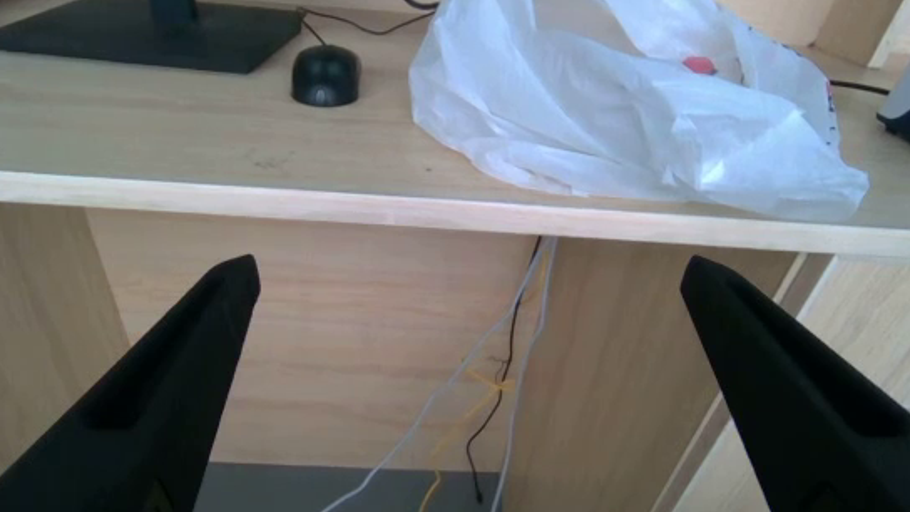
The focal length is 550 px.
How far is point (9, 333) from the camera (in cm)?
67.9
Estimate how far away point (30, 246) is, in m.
0.700
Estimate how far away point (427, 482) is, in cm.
113.1
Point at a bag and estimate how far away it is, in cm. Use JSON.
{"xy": [604, 89], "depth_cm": 26.4}
